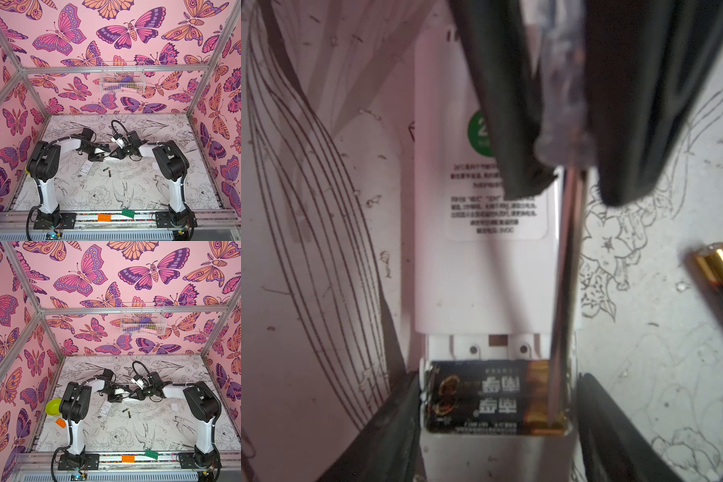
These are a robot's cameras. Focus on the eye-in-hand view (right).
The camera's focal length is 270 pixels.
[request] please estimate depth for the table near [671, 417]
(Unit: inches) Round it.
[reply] 4
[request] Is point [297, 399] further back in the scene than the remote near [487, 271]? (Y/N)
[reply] Y
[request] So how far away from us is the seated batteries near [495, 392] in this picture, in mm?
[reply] 84
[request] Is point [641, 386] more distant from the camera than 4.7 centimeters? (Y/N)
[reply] Y
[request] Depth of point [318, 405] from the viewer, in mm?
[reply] 103
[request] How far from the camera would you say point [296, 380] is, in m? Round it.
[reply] 0.10
